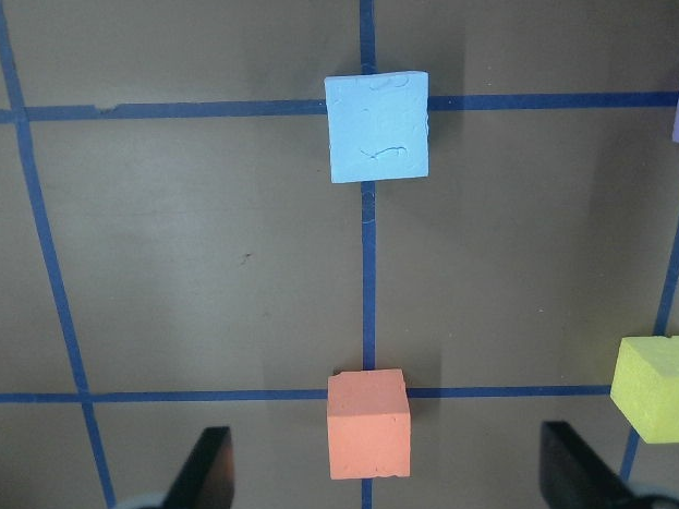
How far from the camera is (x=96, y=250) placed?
392mm

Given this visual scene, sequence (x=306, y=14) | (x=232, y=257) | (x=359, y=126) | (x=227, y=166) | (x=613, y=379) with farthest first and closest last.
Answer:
(x=613, y=379) → (x=232, y=257) → (x=227, y=166) → (x=306, y=14) → (x=359, y=126)

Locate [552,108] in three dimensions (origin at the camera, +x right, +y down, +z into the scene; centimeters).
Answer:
(14.7, -10.1, 34.9)

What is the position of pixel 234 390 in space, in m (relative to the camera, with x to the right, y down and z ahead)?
(-0.090, 0.117, 0.438)

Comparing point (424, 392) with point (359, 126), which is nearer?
point (359, 126)

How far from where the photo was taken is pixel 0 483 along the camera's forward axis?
48.1 cm

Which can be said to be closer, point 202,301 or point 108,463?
point 202,301

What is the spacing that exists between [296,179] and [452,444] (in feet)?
0.903

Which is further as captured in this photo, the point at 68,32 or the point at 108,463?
the point at 108,463

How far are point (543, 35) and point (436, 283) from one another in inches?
7.46

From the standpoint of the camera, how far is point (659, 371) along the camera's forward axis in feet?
1.204

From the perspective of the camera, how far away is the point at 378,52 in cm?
33.8

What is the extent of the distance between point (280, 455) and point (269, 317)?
0.462ft

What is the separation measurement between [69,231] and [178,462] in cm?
23.1

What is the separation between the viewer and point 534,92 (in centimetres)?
34.5

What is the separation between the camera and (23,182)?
0.374 meters

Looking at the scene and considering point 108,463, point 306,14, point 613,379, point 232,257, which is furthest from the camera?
point 108,463

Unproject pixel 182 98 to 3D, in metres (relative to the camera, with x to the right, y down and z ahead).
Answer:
(-0.108, -0.108, 0.351)

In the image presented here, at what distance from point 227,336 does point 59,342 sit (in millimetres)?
140

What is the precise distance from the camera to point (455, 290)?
0.400m

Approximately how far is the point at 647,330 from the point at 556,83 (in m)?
0.218

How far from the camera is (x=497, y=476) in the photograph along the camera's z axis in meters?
0.468

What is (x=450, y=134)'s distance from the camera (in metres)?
0.356
